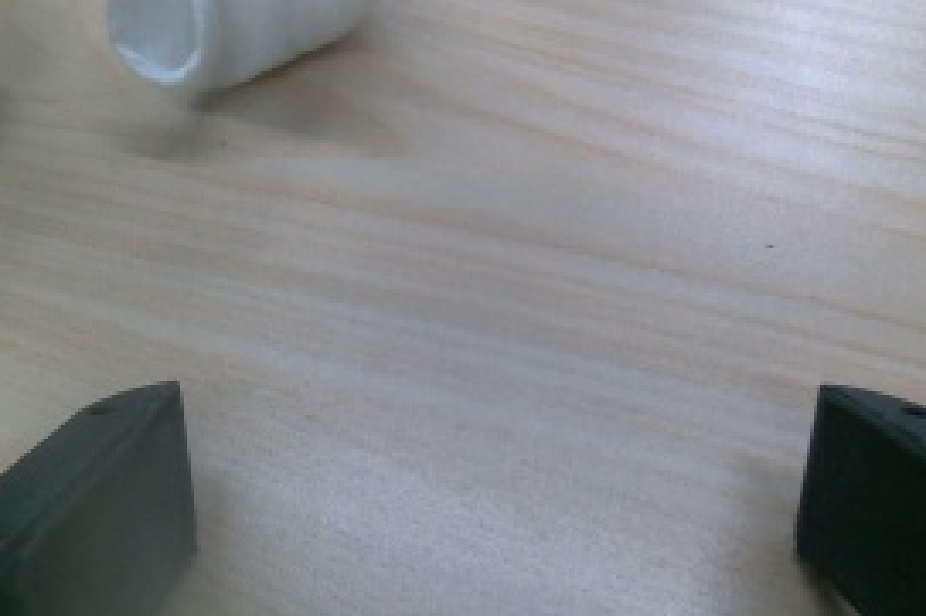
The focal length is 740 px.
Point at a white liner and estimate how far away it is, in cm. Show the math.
Location: (236, 22)
Edges: (110, 32), (348, 32)
Apparent size = 348 - 110 = 238 px
Actual size: about 4.5 cm
Distance from the camera = focal length * actual size / apparent size = 740 * 4.5 / 238 = 14.0 cm
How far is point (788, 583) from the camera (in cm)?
10.3
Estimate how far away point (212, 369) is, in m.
0.118
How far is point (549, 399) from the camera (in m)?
0.116
